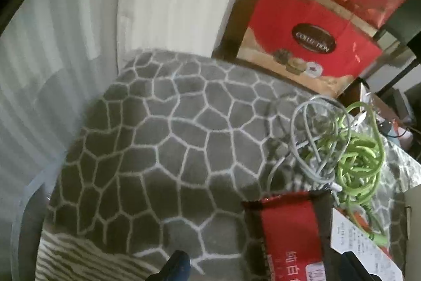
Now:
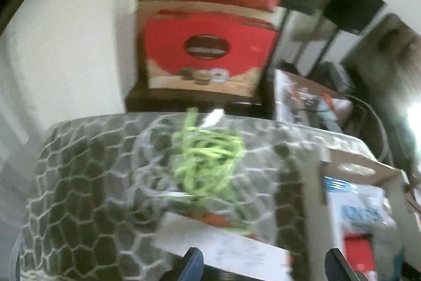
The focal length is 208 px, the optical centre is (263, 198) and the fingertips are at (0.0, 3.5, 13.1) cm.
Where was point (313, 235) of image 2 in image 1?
[414, 256]
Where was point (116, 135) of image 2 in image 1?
[246, 91]
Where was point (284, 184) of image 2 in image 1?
[396, 203]
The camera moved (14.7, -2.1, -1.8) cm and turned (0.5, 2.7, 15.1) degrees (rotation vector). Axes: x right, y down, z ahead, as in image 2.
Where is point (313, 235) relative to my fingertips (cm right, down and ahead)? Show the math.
Same point in image 1: (414, 256)
Lens distortion: too large to triangulate
Depth by eye ~ 24.4 cm
Right of the camera ~ 6.1 cm
Down from the camera ~ 4.5 cm
Offset = (right, down, depth) - fingertips = (6.1, 4.5, 24.4) - (0.0, 3.5, 13.1) = (6.1, 1.0, 11.3) cm
Between the fingers? no
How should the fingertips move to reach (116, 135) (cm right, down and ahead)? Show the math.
Same point in image 1: (246, 91)
Lens distortion: too large to triangulate
Depth by eye ~ 23.0 cm
Right of the camera ~ -20.8 cm
Down from the camera ~ -8.9 cm
Offset = (right, down, depth) - fingertips = (-20.8, -8.9, 23.0) - (0.0, 3.5, 13.1) = (-20.8, -12.4, 9.9) cm
Between the fingers? no
